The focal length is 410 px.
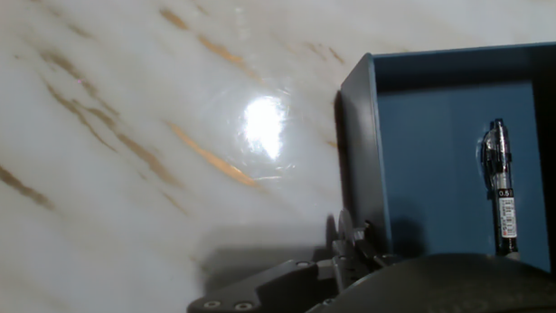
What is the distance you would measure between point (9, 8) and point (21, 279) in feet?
0.541

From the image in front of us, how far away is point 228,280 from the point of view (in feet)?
0.833

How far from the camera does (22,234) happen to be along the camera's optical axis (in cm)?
24.5

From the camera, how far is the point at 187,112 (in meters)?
0.260

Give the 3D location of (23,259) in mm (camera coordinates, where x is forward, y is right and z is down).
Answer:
(244, -151, 61)

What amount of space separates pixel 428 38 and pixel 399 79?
6.7cm

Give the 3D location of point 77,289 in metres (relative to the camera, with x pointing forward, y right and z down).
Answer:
(0.245, -0.119, 0.079)

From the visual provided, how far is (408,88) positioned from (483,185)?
0.077 m

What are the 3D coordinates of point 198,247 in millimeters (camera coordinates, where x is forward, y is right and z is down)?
(254, -49, 56)

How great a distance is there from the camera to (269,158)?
0.262m

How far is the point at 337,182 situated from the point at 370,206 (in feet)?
0.190

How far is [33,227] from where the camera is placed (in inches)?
9.68

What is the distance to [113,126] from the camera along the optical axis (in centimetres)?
25.5

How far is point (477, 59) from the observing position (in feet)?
0.696

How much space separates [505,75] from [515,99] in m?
0.020

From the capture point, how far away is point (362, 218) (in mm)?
226

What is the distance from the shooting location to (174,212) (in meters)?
0.254

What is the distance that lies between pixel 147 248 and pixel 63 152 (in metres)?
0.077
